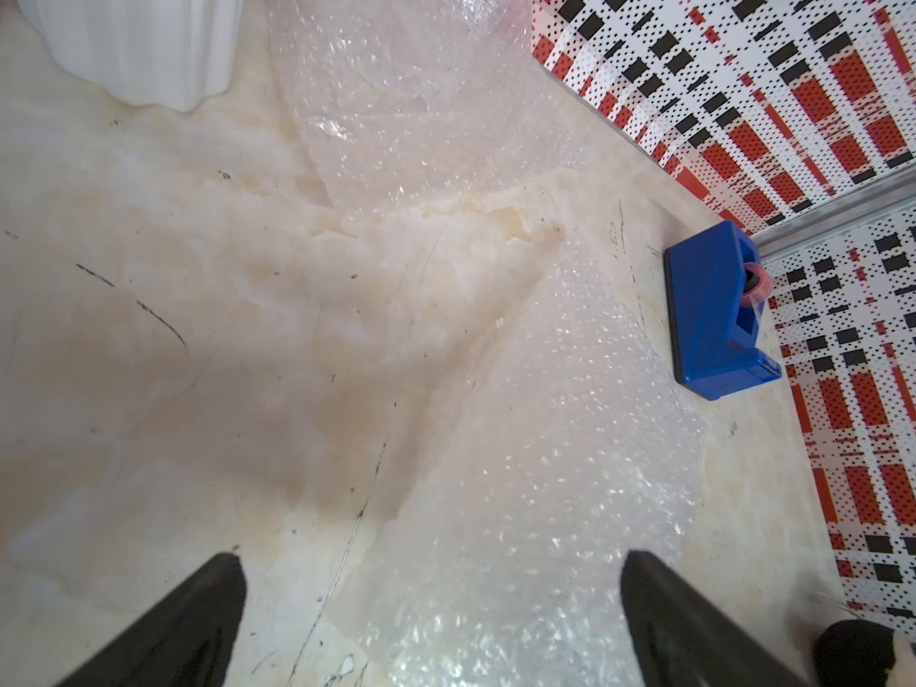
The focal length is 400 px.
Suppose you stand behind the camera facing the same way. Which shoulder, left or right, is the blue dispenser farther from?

left

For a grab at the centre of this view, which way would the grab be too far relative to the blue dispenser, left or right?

left

